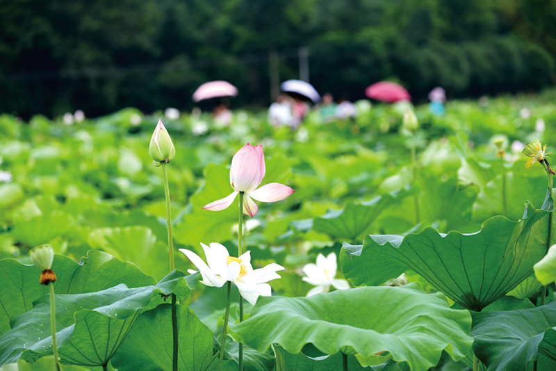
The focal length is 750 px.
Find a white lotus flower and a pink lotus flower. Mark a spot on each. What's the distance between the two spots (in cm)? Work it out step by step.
White lotus flower: pixel (233, 271), depth ≈ 163.9 cm
Pink lotus flower: pixel (250, 182), depth ≈ 170.4 cm
Difference across the image ≈ 19.9 cm
Depth difference = 170.4 − 163.9 = 6.5 cm
Total distance = √(difference across the image² + depth difference²) = √(19.9² + 6.5²) = 20.9 cm
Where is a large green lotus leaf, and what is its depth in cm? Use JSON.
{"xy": [455, 259], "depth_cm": 168.7}
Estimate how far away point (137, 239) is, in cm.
246.6
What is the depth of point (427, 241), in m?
1.677
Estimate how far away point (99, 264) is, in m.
1.744
